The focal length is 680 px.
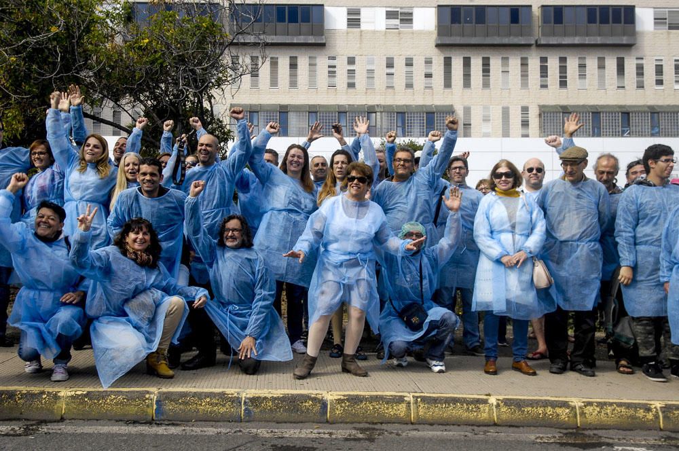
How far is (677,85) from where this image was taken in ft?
151

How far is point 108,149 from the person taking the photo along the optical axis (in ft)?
23.4

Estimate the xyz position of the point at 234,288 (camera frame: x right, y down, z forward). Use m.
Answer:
(-0.95, 0.57, 6.10)

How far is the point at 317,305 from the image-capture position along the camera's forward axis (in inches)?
231

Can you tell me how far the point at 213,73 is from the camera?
1069cm

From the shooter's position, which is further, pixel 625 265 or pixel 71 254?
pixel 625 265

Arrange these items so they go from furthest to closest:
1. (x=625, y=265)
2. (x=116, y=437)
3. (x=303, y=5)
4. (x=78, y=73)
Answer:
(x=303, y=5)
(x=78, y=73)
(x=625, y=265)
(x=116, y=437)

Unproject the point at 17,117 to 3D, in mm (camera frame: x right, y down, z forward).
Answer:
(-4781, -1601, 10039)

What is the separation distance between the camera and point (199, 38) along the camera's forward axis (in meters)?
10.6

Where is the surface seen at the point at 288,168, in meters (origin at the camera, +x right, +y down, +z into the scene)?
(-0.54, -0.60, 7.14)

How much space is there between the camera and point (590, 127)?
146 feet

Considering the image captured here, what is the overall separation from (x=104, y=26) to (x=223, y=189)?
561 cm

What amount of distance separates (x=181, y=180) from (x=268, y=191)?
103 cm

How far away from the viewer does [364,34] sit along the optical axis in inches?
1817

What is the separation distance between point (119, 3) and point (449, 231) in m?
8.55

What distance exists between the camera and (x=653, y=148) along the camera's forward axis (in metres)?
6.23

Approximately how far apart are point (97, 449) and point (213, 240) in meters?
2.40

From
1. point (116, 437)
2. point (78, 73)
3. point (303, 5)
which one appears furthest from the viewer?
point (303, 5)

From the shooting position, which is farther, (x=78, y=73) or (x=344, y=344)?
(x=78, y=73)

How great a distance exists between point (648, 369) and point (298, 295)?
133 inches

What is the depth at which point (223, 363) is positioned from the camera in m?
6.38

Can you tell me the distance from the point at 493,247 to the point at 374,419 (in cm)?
196

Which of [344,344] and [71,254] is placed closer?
[71,254]
